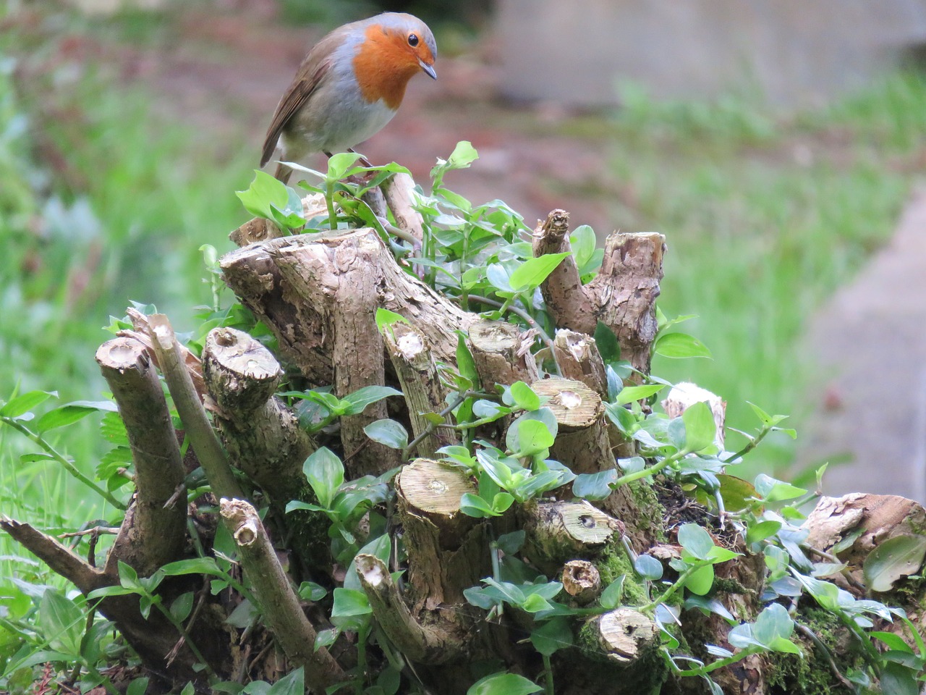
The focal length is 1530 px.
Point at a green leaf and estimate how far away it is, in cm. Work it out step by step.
Location: (72, 413)
Edges: (35, 424), (114, 403)
Span in pixels = sqrt((114 - 35)^2 + (424 - 403)^2) = 82 px
True span ≈ 4.3 cm
Distance from the camera = focal length * true span / span in pixels = 1530 * 4.3 / 82 = 80.2 cm
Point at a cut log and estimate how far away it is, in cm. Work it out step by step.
Location: (148, 457)
Edges: (132, 339), (158, 567)
Span in pixels = sqrt((158 - 132)^2 + (567 - 339)^2) = 229 px
True span ≈ 11.8 cm
Distance from the camera = focal length * true span / span in pixels = 1530 * 11.8 / 229 = 78.8 cm
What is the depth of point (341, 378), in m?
0.809
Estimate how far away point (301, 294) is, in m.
0.814
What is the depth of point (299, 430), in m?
0.794
